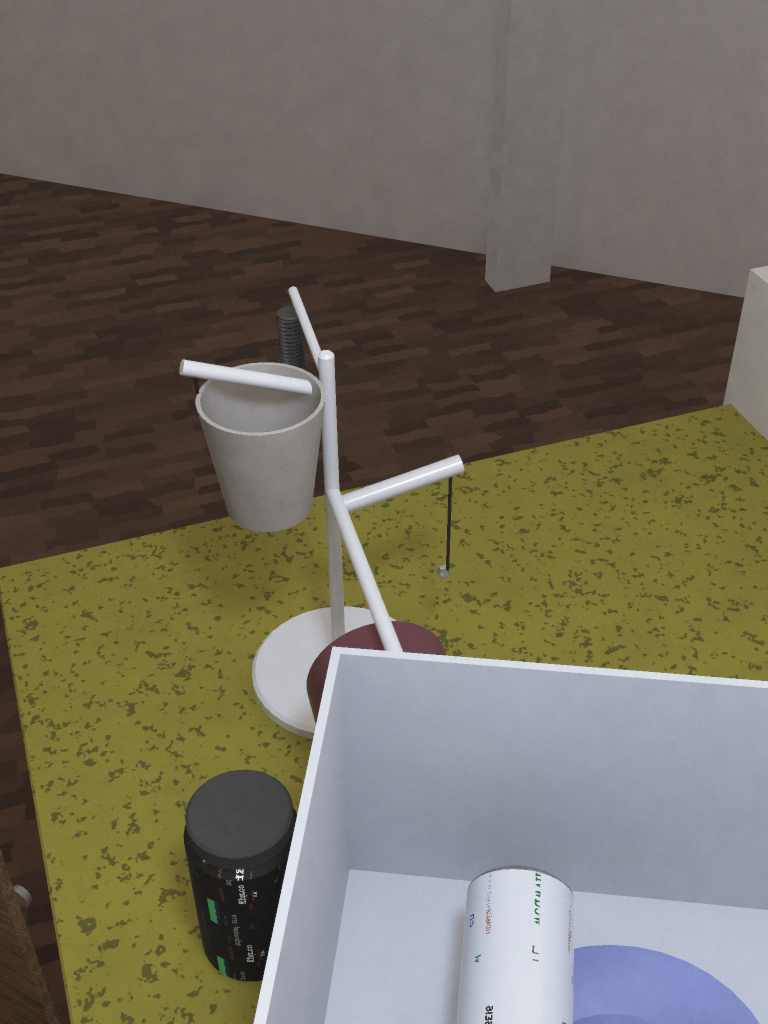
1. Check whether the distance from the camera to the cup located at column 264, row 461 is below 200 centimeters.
Yes.
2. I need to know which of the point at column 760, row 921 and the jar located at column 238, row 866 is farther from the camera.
point at column 760, row 921
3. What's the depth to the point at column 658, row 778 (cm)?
77.0
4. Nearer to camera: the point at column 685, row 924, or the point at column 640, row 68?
point at column 685, row 924
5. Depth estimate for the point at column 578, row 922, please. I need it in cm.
83.6
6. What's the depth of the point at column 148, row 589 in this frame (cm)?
110.0
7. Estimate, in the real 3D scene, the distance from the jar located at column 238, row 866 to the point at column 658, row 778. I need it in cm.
26.4
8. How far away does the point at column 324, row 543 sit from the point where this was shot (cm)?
114.7
